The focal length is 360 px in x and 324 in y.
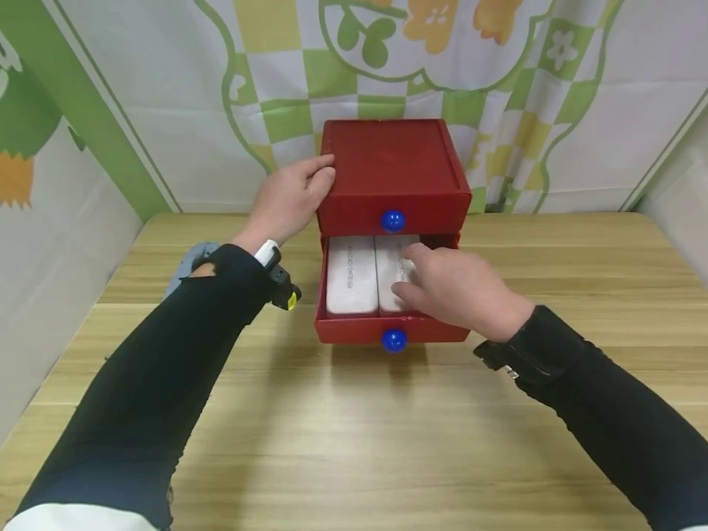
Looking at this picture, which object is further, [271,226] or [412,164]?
[412,164]

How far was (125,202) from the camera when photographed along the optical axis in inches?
26.60

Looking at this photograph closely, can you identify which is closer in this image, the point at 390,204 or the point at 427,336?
the point at 390,204

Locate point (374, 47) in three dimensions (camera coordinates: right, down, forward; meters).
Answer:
(0.027, -0.320, 0.476)

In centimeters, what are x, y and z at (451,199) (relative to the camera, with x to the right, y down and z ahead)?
(11.7, -8.8, 42.8)

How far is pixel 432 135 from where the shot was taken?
0.516m

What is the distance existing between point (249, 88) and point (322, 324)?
0.371 metres

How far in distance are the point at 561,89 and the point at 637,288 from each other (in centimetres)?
37.5

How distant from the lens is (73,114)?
553mm

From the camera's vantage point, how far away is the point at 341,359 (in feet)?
1.690

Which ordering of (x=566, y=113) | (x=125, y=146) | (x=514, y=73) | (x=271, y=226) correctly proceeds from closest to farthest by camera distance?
(x=271, y=226), (x=514, y=73), (x=566, y=113), (x=125, y=146)

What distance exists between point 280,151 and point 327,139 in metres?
0.115

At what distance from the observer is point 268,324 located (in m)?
0.557

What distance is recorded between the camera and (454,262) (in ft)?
1.170

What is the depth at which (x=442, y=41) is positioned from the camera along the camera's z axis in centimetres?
48.0

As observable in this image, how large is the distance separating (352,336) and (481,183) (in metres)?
0.436

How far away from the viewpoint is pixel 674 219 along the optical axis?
0.639 meters

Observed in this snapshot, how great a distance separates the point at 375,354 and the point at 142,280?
41.9 cm

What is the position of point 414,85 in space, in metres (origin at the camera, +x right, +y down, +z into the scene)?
(0.089, -0.291, 0.522)

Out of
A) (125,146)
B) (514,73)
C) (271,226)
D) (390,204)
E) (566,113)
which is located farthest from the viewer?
(125,146)

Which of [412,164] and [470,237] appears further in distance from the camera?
[470,237]

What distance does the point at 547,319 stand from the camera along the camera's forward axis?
0.312 m

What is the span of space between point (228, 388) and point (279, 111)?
17.36 inches
